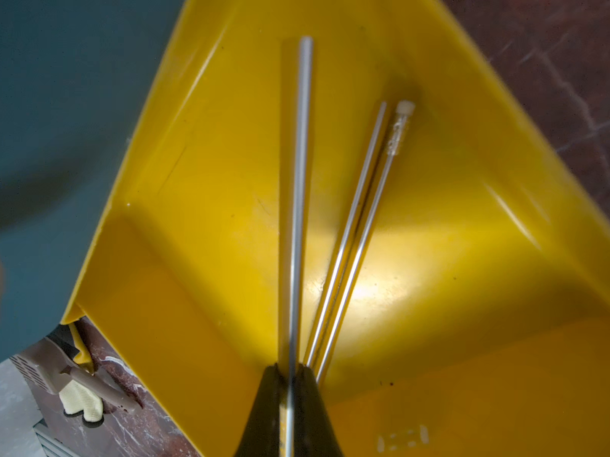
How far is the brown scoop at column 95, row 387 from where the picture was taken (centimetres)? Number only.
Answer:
27.1
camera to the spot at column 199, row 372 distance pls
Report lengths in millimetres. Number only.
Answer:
155
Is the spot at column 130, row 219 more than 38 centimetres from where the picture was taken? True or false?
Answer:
False
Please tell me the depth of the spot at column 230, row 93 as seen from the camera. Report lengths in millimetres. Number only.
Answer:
129
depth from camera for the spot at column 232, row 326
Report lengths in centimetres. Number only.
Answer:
17.8
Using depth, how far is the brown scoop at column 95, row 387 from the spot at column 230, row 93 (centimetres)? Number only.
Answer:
33.6
